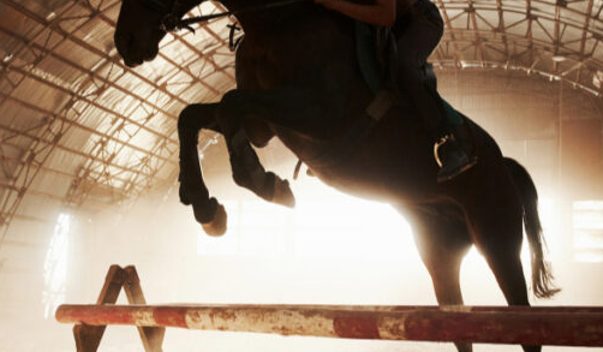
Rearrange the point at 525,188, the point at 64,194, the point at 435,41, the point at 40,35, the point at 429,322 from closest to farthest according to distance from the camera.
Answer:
the point at 429,322 < the point at 435,41 < the point at 525,188 < the point at 40,35 < the point at 64,194

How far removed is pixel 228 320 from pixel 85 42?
20.6 m

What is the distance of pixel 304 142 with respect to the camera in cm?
414

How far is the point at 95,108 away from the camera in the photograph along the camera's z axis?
2664cm

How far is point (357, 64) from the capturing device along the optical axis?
14.0 feet

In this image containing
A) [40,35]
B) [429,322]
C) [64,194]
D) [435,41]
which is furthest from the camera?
[64,194]

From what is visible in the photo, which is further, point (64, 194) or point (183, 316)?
point (64, 194)

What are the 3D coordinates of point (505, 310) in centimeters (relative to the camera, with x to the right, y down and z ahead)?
(83, 55, 275)

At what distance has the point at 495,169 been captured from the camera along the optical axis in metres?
5.28

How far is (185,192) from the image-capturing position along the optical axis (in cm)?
391

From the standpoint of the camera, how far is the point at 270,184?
13.4 ft

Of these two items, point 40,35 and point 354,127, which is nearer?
point 354,127

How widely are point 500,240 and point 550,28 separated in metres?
23.5

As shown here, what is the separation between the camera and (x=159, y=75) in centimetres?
2667

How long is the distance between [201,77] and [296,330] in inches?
1029

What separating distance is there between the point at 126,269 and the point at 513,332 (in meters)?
3.67

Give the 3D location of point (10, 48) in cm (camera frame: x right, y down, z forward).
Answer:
(-982, -429, 2148)

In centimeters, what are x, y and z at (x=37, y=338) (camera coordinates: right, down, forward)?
(-728, 447, 1770)

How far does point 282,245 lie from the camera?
102 ft

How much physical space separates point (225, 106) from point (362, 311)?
4.70 feet

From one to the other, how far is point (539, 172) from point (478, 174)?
26736 millimetres

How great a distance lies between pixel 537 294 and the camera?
5924 millimetres

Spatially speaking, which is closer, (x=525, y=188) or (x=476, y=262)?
(x=525, y=188)
